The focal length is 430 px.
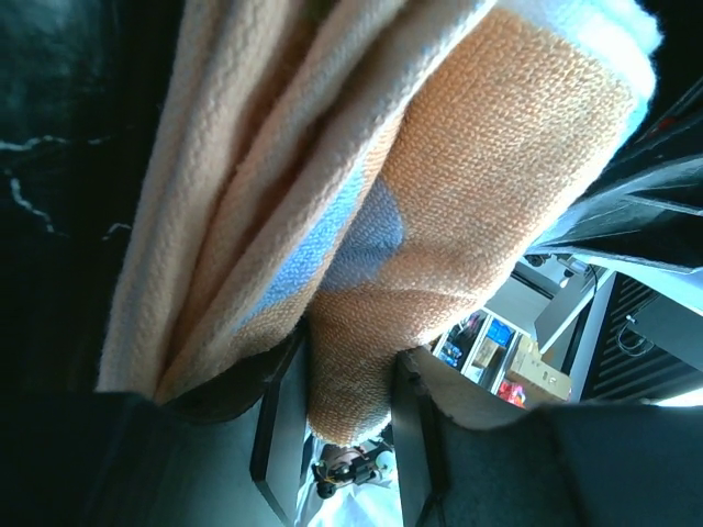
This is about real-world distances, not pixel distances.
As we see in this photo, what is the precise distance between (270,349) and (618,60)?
9.3 cm

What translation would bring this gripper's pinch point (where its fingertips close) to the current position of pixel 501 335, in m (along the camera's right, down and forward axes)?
(1.167, 0.514, 3.208)

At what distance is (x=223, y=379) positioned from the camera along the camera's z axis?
8.5cm

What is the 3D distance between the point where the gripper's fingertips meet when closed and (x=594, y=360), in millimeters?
3493

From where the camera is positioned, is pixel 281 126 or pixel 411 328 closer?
pixel 281 126

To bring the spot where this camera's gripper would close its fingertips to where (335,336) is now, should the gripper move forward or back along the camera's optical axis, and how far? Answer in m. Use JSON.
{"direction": "back", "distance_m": 0.033}

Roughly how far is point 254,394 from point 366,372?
0.158 ft

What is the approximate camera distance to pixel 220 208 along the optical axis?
83mm

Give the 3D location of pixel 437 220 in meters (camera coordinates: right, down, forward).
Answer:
(0.019, -0.010, 0.094)

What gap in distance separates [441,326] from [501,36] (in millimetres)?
67

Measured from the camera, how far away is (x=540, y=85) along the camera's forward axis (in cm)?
7.9

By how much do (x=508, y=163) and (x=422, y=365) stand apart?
47mm

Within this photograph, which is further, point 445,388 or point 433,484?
point 445,388

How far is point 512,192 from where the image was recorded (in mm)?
91

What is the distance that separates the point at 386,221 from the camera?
0.097 m

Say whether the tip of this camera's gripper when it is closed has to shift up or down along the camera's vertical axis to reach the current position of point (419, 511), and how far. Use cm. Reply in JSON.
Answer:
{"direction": "down", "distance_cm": 2.3}

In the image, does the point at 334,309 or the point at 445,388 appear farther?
the point at 334,309

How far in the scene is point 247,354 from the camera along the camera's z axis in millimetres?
103

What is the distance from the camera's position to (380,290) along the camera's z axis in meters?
0.108

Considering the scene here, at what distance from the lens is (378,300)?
10.9cm

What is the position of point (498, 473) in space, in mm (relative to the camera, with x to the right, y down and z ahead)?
(14, 20, 40)

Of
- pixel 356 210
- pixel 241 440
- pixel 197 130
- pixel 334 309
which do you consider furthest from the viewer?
pixel 334 309

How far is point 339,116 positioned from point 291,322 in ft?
0.170

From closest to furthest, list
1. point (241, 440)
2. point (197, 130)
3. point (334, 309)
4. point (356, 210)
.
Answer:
point (241, 440) → point (197, 130) → point (356, 210) → point (334, 309)

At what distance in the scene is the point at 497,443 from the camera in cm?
4.0

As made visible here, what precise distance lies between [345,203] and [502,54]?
0.130 feet

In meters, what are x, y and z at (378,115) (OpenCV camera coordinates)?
(0.004, -0.027, 0.075)
